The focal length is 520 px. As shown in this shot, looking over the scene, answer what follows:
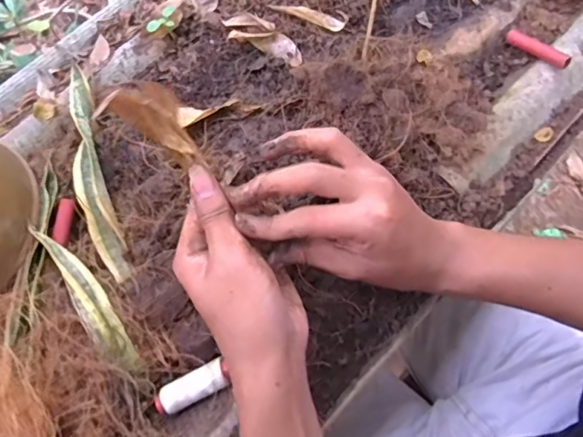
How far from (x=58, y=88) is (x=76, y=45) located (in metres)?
0.047

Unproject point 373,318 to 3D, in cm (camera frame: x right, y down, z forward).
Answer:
(6.1, 7.0, 39.0)

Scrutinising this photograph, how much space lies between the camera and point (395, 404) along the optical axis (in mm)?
554

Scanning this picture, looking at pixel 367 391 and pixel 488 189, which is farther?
pixel 367 391

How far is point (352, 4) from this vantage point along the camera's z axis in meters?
0.453

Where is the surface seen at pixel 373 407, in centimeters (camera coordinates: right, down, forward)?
(8.3, 18.2, 53.9)

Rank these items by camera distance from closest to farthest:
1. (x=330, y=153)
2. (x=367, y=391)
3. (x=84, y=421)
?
1. (x=330, y=153)
2. (x=84, y=421)
3. (x=367, y=391)

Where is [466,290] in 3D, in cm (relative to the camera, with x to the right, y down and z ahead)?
(11.5, 4.5, 34.1)

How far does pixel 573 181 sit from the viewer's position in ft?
3.686

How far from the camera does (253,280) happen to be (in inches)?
11.75

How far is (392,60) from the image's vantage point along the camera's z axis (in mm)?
425

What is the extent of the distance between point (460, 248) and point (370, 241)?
83 mm

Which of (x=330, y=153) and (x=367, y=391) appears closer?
(x=330, y=153)

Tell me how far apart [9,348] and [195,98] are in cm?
23.7

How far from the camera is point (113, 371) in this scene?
0.380m

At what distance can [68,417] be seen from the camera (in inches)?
14.63

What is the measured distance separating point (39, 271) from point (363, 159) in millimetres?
263

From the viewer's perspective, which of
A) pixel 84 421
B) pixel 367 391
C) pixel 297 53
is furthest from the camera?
pixel 367 391

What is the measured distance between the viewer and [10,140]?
476 mm

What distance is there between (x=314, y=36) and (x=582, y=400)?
1.338 ft

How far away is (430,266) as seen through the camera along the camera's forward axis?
1.082 feet

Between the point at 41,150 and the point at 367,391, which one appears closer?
the point at 41,150

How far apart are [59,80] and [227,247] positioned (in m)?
0.318
